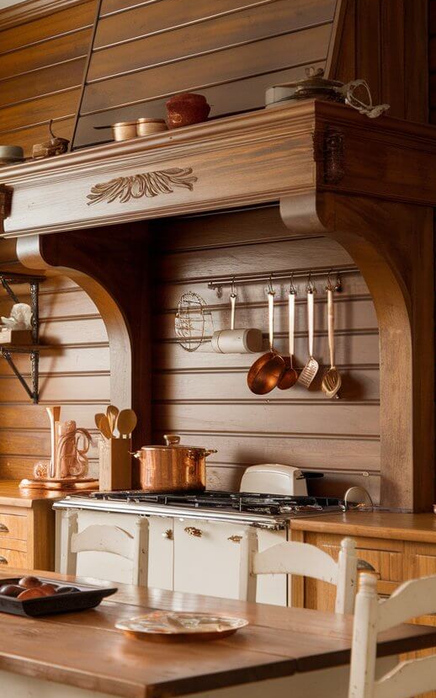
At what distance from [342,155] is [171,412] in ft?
5.36

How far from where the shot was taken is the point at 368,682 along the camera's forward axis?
197 cm

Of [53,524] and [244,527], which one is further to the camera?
[53,524]

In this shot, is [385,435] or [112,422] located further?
[112,422]

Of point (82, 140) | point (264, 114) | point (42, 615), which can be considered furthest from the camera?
point (82, 140)

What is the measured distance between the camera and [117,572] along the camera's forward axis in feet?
13.8

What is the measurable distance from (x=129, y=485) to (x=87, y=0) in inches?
84.8

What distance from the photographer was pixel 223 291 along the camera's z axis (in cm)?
459

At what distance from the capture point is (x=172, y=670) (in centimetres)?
198

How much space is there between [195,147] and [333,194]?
571 millimetres

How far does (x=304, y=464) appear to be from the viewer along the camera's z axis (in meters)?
4.25

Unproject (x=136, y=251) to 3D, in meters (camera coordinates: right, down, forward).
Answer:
(-0.33, -0.39, 4.83)

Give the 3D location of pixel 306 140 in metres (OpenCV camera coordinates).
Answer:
(0.26, -0.60, 3.46)

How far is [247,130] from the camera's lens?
3.65m

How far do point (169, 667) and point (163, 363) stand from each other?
2870mm

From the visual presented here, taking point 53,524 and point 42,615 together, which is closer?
point 42,615

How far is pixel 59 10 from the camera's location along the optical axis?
540 centimetres

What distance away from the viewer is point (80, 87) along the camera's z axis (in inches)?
208

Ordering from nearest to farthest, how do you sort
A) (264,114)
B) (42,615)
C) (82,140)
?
(42,615), (264,114), (82,140)

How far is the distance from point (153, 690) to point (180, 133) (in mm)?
2343

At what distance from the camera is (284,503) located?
3928mm

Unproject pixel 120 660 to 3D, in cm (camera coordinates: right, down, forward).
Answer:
(-17, 55, 206)

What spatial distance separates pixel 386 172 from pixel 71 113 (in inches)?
82.5
